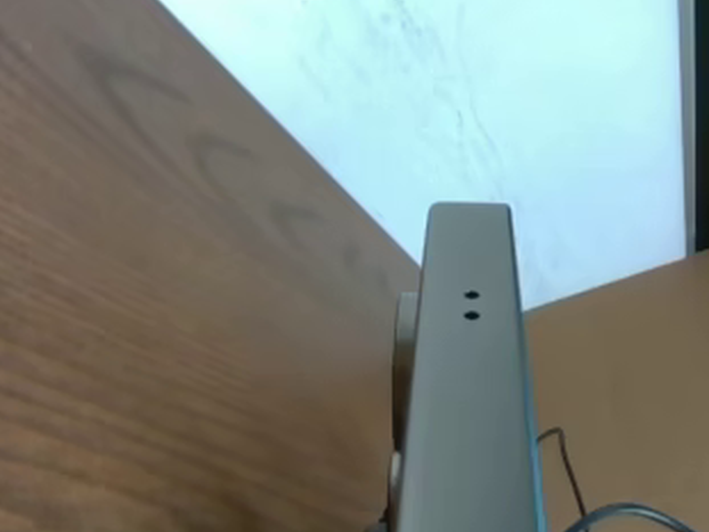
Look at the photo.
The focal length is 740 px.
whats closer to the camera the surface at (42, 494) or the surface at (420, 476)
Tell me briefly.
The surface at (420, 476) sits closer.

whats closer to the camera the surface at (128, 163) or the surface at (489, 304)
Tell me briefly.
The surface at (489, 304) sits closer.

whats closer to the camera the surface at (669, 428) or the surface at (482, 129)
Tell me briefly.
The surface at (482, 129) sits closer.

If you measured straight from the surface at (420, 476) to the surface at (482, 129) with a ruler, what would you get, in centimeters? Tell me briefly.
About 67.5 cm.

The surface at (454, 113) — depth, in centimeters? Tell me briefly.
The depth is 70.0 cm.

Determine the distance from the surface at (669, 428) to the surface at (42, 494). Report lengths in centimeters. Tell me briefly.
Just about 91.1 cm.

